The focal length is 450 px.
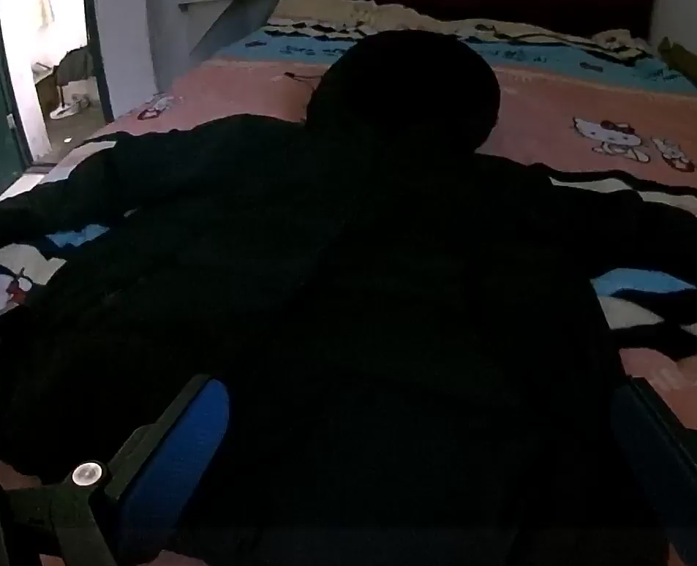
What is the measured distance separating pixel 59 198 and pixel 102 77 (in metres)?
1.203

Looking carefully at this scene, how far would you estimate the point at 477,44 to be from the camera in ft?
4.004

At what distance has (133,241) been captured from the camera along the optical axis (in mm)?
427

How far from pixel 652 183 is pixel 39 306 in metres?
0.837

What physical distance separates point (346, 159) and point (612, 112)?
2.217ft

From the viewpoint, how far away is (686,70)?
102.6cm

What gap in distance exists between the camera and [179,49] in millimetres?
1454

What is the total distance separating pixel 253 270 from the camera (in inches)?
15.06

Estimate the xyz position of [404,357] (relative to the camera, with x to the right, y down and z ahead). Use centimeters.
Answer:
(3.7, 5.1, 30.1)

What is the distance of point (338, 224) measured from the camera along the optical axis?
1.467ft

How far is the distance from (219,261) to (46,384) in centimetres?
19.0

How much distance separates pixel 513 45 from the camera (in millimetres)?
1202

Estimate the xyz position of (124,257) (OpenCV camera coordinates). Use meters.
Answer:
(-0.222, -0.021, 0.403)

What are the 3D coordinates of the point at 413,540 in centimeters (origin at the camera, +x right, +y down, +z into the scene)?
(2.9, 13.6, 20.7)

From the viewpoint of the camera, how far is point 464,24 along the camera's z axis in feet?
4.617

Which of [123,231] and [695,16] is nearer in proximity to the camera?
[123,231]

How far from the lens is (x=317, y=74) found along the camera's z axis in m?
1.017

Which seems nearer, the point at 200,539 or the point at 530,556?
the point at 530,556

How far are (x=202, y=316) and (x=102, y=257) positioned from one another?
0.558ft

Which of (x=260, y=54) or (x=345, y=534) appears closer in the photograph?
(x=345, y=534)

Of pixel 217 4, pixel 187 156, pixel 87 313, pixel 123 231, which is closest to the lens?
pixel 87 313

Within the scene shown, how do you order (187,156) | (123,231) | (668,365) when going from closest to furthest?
(668,365) < (123,231) < (187,156)

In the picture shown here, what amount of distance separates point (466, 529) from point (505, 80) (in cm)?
103.1
